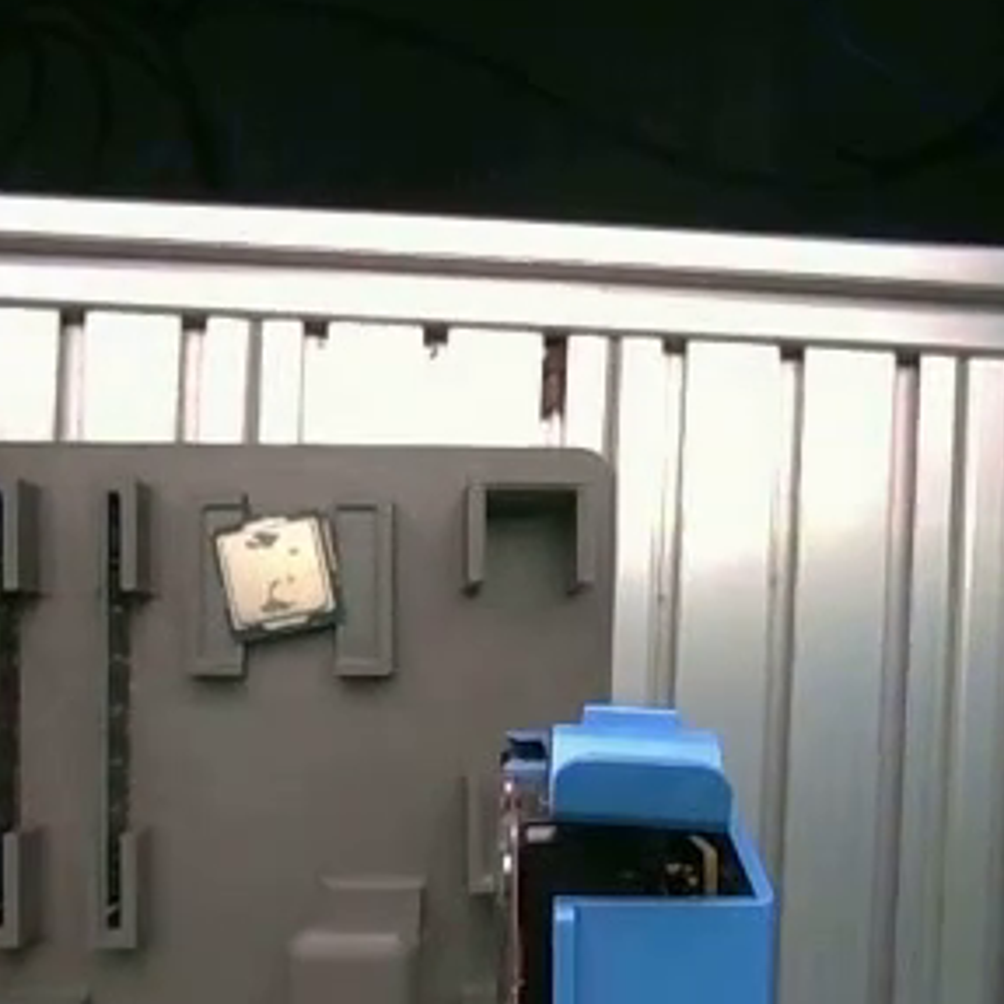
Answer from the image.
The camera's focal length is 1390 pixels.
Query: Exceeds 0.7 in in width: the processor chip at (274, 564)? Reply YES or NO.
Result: YES.
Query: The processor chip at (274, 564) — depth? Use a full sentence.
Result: The range from the camera to the processor chip at (274, 564) is 43 cm.
